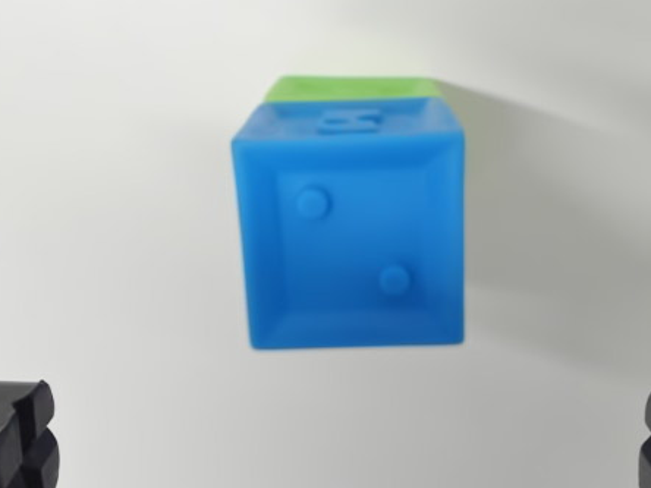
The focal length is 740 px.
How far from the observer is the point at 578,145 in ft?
0.87

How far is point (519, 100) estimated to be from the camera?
0.26 m

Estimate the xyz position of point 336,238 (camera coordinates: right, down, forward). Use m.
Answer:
(0.003, -0.001, 0.174)

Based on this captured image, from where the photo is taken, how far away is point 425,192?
0.17 metres

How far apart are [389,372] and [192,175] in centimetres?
11.0

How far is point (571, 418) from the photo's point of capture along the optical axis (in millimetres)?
302

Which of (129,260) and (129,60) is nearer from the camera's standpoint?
(129,60)

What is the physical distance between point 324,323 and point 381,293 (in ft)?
0.05

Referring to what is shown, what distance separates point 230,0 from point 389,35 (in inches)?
2.20

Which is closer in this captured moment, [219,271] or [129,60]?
[129,60]

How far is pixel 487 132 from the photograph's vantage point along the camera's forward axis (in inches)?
10.44

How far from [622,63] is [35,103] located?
0.684 ft

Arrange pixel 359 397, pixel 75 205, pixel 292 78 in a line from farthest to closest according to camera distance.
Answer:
1. pixel 359 397
2. pixel 75 205
3. pixel 292 78

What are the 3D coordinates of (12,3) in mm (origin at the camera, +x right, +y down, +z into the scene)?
(-107, -83, 259)

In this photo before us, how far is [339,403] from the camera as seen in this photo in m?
0.30

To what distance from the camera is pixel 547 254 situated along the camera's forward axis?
0.916 feet

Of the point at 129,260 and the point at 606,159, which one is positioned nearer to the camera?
the point at 606,159

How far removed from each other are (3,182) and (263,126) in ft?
0.47

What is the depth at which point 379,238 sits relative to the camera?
174mm

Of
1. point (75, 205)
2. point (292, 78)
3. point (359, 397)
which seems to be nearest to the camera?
point (292, 78)

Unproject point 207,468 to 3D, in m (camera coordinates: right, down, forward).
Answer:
(-0.049, 0.093, 0.318)

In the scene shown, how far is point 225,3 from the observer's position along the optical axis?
10.05 inches

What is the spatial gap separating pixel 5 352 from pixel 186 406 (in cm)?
7.4
